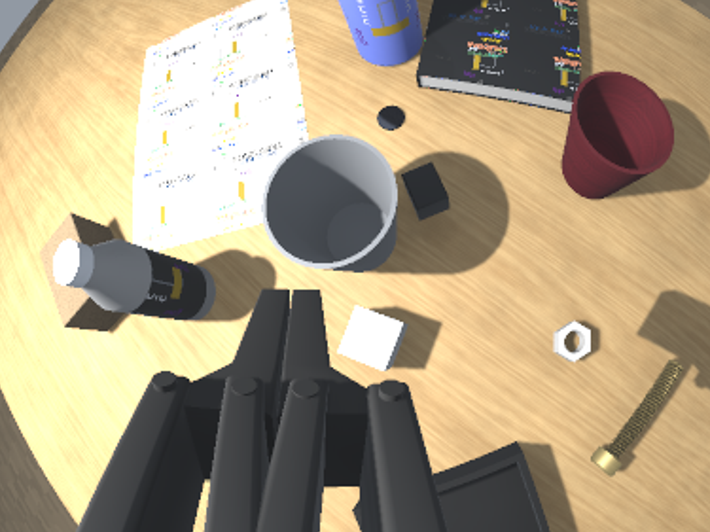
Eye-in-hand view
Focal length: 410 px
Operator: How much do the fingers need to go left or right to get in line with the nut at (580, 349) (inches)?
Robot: right by 7.6
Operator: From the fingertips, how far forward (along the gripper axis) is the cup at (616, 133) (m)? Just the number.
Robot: 0.168
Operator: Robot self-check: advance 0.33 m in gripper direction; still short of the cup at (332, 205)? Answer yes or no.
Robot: no
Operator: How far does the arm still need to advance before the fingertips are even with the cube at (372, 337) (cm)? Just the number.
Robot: 13.1
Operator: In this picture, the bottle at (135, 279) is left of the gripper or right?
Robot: left
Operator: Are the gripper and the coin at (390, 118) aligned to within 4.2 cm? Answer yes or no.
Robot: no
